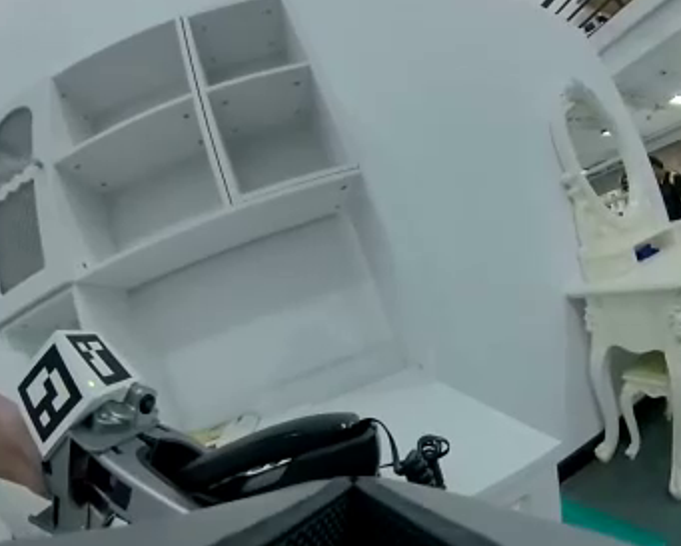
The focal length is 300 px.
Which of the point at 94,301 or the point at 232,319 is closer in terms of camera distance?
the point at 94,301

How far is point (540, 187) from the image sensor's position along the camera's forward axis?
968mm

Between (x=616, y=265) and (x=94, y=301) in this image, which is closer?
(x=94, y=301)

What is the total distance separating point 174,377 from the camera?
0.764 meters

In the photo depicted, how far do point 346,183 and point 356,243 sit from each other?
9.03 inches

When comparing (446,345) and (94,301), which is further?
(446,345)

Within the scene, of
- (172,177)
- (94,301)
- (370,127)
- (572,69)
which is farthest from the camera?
(572,69)

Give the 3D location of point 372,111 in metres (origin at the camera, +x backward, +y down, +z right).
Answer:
(-0.912, -0.512, 0.094)

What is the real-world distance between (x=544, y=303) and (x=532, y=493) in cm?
83.0

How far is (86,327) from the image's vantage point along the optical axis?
0.539 metres

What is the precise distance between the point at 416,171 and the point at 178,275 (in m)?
0.755

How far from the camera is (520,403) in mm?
862

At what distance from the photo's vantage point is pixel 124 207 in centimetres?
79.6

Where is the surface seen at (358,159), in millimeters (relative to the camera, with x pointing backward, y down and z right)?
(-653, -250, 37)

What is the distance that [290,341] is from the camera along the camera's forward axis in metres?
0.812

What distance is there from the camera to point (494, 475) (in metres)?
0.267

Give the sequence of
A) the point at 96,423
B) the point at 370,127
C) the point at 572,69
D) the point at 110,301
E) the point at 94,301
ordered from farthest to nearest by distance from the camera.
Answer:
the point at 572,69, the point at 370,127, the point at 110,301, the point at 94,301, the point at 96,423

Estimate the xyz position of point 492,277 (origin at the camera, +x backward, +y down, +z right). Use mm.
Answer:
(-897, 3, 482)

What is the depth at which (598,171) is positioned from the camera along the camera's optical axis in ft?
3.396

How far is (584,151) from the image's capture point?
102.8cm

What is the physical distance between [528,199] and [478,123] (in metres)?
0.316

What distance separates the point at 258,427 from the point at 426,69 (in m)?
1.245

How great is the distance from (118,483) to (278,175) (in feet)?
2.675
